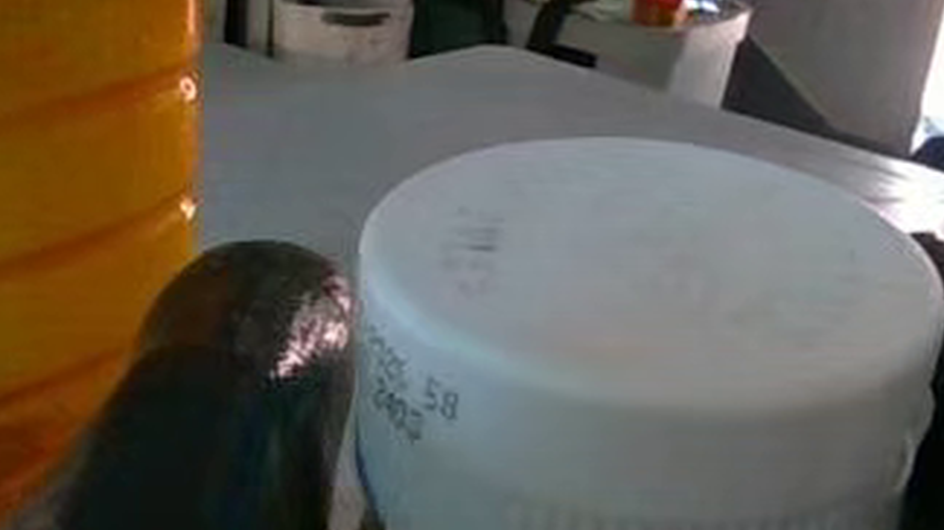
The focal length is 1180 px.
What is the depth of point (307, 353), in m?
0.08
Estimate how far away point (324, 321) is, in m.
0.08
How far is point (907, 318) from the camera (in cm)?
7.1
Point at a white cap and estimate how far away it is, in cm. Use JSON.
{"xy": [645, 356], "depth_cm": 6.4}
